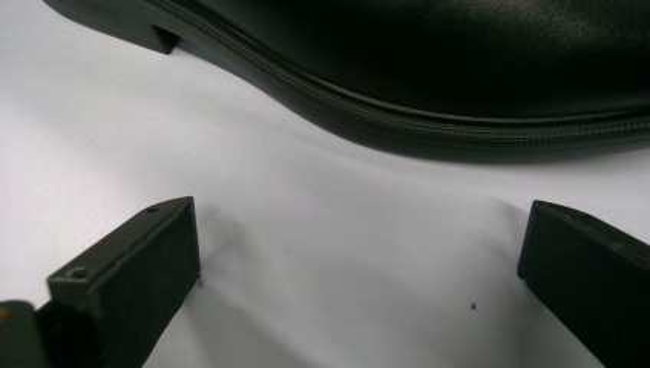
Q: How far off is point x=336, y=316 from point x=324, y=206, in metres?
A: It's about 0.042 metres.
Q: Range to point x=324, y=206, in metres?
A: It's about 0.136 metres away.
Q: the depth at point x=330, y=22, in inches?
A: I'd estimate 4.3 inches.
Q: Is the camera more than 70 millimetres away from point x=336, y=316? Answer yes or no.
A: yes
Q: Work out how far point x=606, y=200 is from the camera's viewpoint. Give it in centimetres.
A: Estimated at 13.2 centimetres.
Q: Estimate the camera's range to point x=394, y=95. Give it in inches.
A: I'd estimate 4.7 inches.
